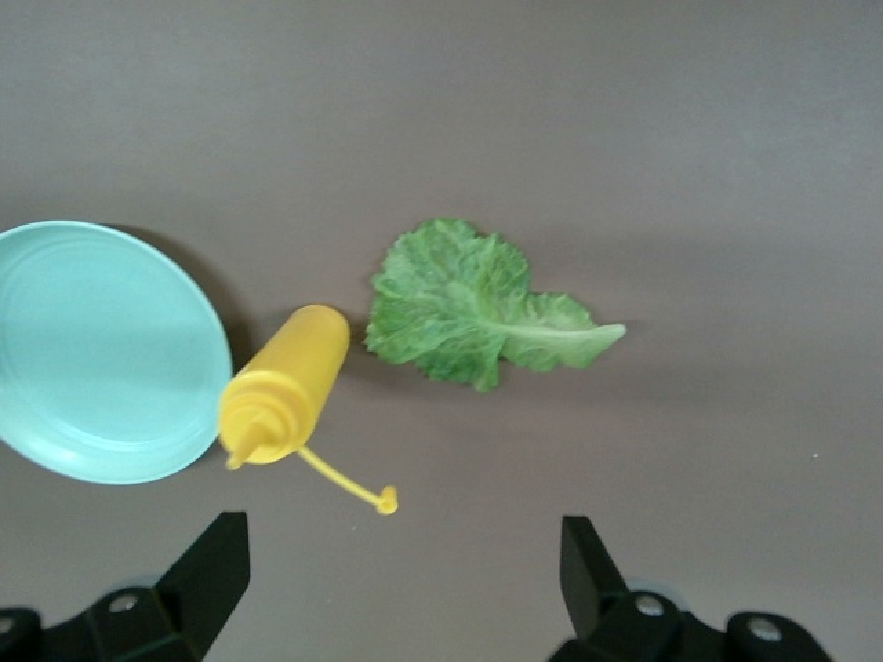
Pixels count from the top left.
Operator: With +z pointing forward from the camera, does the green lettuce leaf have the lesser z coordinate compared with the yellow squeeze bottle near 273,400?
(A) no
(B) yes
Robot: A
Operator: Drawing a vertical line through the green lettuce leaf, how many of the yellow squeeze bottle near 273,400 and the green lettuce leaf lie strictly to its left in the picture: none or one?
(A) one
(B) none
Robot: A
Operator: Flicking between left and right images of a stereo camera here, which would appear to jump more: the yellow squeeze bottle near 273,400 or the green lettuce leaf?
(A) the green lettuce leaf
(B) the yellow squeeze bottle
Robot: B
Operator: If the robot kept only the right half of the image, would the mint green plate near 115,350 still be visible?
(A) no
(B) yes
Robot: A
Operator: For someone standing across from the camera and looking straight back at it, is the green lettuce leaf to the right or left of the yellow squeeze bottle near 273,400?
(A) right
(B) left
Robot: B
